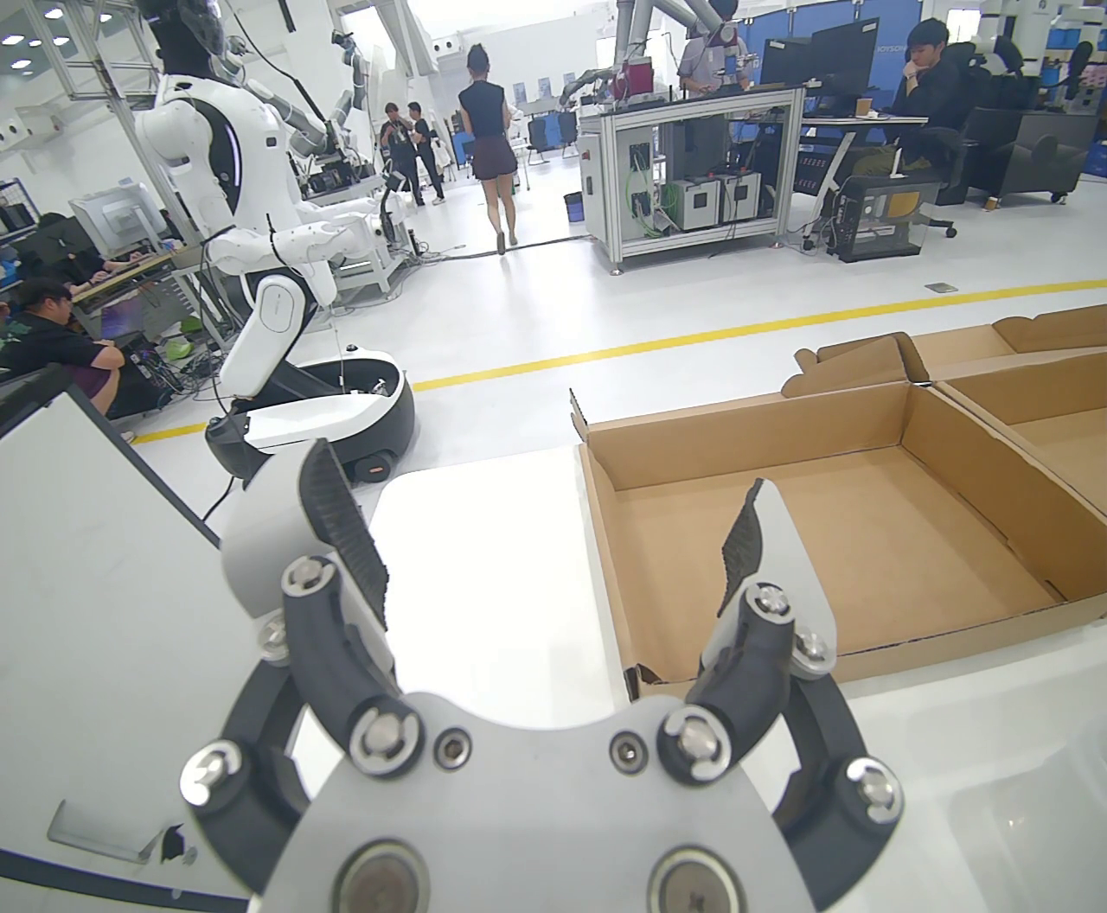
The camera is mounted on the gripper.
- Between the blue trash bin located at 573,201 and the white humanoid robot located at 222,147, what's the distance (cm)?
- 378.6 cm
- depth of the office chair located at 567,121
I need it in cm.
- 523.1 cm
